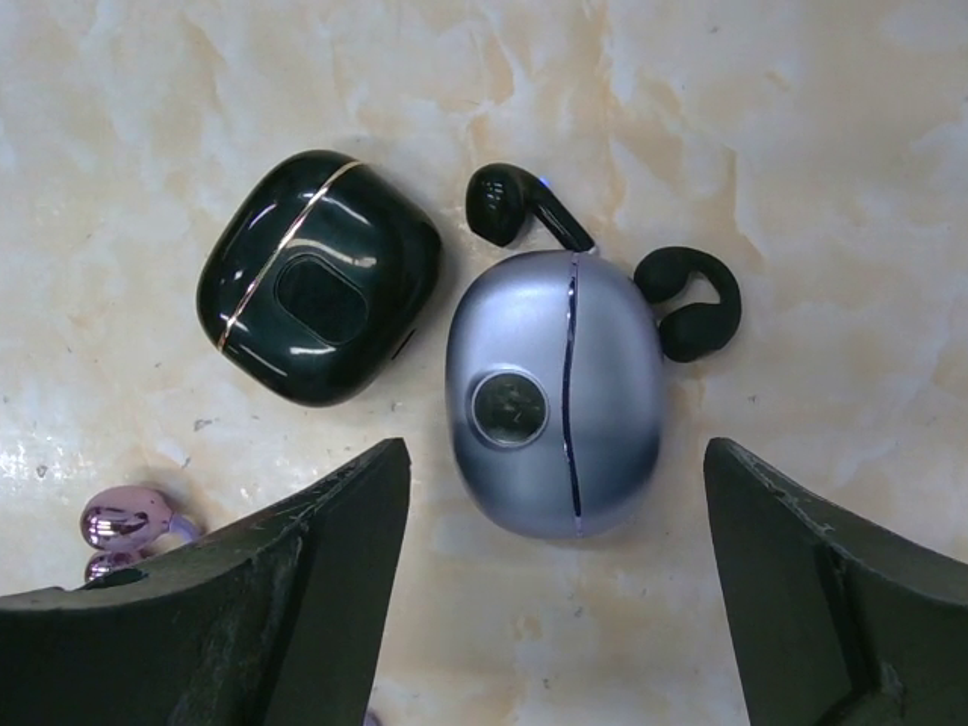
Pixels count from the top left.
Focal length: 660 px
1. The black C-shaped earbud at pixel <687, 295> — how far ahead of the fingertips along the approach axis (millimetres)? Number only.
31
2. How far is it, along the gripper's heading, from the fingertips to the glossy black case at pixel <318, 274> (millimetres)? Number only.
22
3. what's the side-to-side gap from the fingers to the lilac-pink earbud at pixel <129, 522>
Give it in millimetres. Number only. Count right as positive.
-104
4. How far left/right must the TCP travel to sit in line with the black C-shaped earbud at pixel <687, 295> (millimetres)? Number only. Positive means right.
+31
5. Is the arm lined up on the closed silver-blue oval charging case at pixel <552, 392>, give or take 50 mm? Answer yes or no.
yes
6. How far ahead of the fingertips, along the approach axis, is the black stemmed earbud at pixel <522, 206> (millimetres)? Number only.
41
